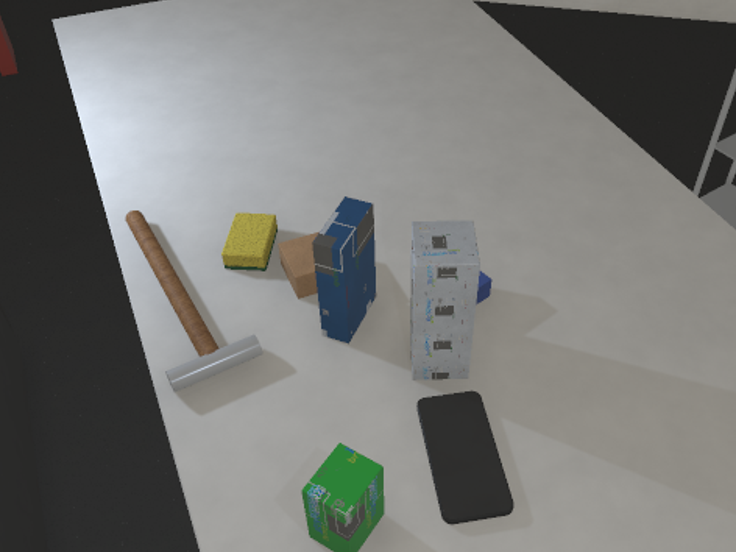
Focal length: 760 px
**Tell me the distance between the camera and the phone at (463,457). Tell me briefly.**
Its depth is about 32.0 inches.

**Is the spot at pixel (72,342) further back in the scene than the spot at pixel (334,191)?**
Yes

**Along the viewing direction, how far away is the sponge at (250,242)? Tell me briefly.**
It's 40.9 inches away.

**Determine whether the spot at pixel (109,256) or the box at (443,298) is closer to the camera. Tell me briefly.**
The box at (443,298) sits closer.

**Please tell me the depth of the spot at pixel (339,527) as seen from the camera. Tell me briefly.**
Maybe 27.7 inches.

**Please tell me the depth of the spot at pixel (368,350) as seen from the camera. Tell me briefly.**
Depth: 36.8 inches.

**Tell me the distance between the camera and the spot at pixel (225,265). Tell me briefly.**
41.0 inches from the camera.

**What's the z-distance of the spot at pixel (393,254) from the camera? Tell me briefly.**
I'd say 41.6 inches.

